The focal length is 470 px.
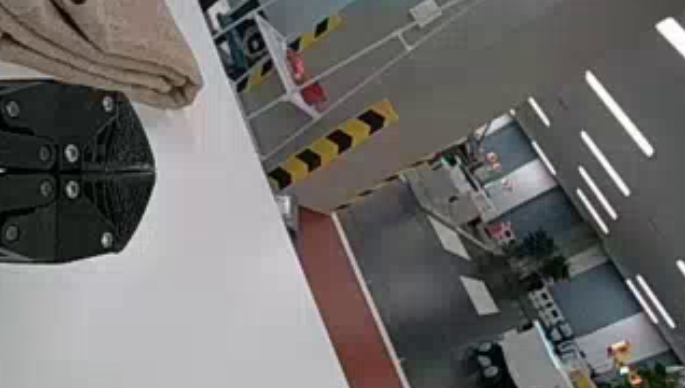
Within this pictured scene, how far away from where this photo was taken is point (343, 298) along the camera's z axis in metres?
2.743

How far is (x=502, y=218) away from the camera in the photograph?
14147 millimetres

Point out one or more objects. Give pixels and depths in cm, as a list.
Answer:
- towel (89,9): 30.8 cm

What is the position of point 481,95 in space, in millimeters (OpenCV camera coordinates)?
(724, -516, 2478)

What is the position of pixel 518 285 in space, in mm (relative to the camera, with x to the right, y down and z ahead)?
(4805, 2506, 13360)

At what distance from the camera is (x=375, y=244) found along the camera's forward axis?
12.938 ft

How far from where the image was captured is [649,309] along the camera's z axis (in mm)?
12294

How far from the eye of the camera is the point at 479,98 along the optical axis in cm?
248.7

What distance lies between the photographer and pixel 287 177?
2454mm

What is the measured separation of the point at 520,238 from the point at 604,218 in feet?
11.147

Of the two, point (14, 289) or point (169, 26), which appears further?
point (169, 26)

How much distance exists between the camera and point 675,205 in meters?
6.040

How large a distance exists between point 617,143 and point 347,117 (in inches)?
228.86

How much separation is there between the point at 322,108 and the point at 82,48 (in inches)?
81.71

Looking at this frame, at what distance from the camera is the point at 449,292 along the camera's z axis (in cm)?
555.4

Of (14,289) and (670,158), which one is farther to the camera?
(670,158)

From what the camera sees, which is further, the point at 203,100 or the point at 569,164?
the point at 569,164

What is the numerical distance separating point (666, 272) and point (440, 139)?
7.797 meters
